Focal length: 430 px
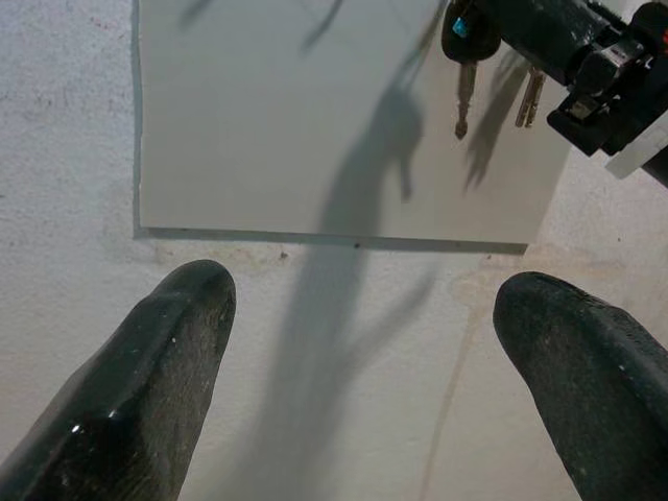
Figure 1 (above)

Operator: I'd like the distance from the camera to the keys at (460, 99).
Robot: It's 28.1 centimetres away.
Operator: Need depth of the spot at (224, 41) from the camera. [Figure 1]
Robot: Roughly 23.0 centimetres.
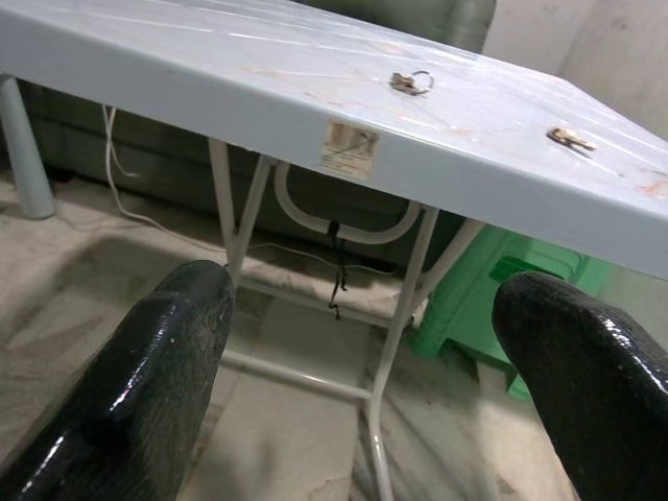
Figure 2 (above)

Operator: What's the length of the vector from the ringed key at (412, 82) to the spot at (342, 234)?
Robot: Straight line: 43.0 centimetres.
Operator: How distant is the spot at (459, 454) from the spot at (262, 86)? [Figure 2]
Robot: It comes to 90.0 centimetres.
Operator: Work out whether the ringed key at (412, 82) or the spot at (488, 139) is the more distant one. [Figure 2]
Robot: Probably the ringed key at (412, 82).
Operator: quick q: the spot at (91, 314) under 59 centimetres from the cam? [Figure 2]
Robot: No
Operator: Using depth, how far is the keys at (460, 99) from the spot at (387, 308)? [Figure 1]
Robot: It's about 16.6 centimetres.
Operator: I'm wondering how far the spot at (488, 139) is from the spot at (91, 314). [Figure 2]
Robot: ~96.0 centimetres
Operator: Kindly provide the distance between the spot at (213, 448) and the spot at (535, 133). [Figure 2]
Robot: About 77.1 centimetres.
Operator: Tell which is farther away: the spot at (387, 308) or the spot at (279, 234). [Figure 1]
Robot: The spot at (387, 308) is further.
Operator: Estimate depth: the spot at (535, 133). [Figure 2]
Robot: 36.4 centimetres.
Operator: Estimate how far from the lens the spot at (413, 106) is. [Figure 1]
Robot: Roughly 27.4 centimetres from the viewpoint.
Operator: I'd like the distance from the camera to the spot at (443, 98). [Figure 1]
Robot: I'd estimate 27.6 centimetres.
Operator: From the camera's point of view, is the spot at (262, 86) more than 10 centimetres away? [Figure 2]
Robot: Yes
